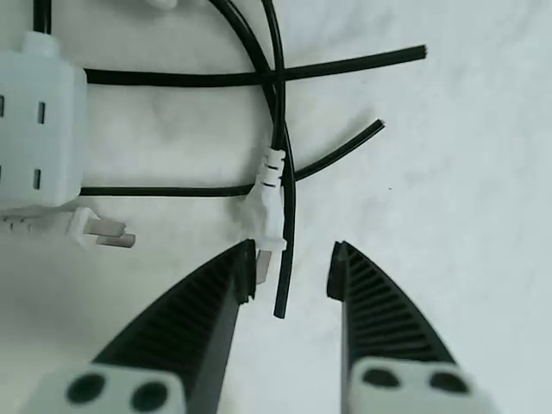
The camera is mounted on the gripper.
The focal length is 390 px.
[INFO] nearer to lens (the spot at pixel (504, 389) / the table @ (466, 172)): The table @ (466, 172).
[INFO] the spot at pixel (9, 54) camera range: 4.8 inches.
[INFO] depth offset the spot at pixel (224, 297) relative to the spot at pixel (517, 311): -3.1 inches.
